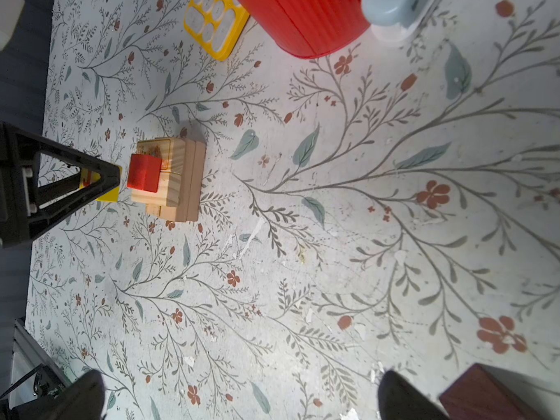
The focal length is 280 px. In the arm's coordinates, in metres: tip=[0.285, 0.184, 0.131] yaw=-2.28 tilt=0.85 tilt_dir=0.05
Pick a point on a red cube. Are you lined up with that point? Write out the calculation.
Red cube: at (145, 164)
Going straight down, the gripper lands at: (348, 321)
Error right in the image ~ -0.153 m
Error up in the image ~ 0.119 m
Image right, in the arm's axes = (cos(yaw), sin(yaw)) = (cos(-2.28), sin(-2.28)) = (-0.651, -0.759)
Image up, in the arm's axes = (-sin(yaw), cos(yaw)) = (0.759, -0.651)
Move = error right * image right + error up * image up = -0.153 * (-0.651, -0.759) + 0.119 * (0.759, -0.651) = (0.190, 0.039) m
Target = tip + move = (0.285, 0.184) + (0.190, 0.039) = (0.475, 0.223) m
Length of the move = sqrt(0.190**2 + 0.039**2) = 0.194 m
Lined up (within 0.02 m)? 0.194 >= 0.02, so no
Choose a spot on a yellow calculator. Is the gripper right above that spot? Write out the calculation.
Yellow calculator: at (216, 16)
Going straight down, the gripper lands at: (348, 321)
Error right in the image ~ -0.106 m
Error up in the image ~ 0.257 m
Image right, in the arm's axes = (cos(yaw), sin(yaw)) = (cos(-2.28), sin(-2.28)) = (-0.651, -0.759)
Image up, in the arm's axes = (-sin(yaw), cos(yaw)) = (0.759, -0.651)
Move = error right * image right + error up * image up = -0.106 * (-0.651, -0.759) + 0.257 * (0.759, -0.651) = (0.264, -0.087) m
Target = tip + move = (0.285, 0.184) + (0.264, -0.087) = (0.549, 0.097) m
Length of the move = sqrt(0.264**2 + (-0.087)**2) = 0.278 m
Lined up (within 0.02 m)? 0.278 >= 0.02, so no
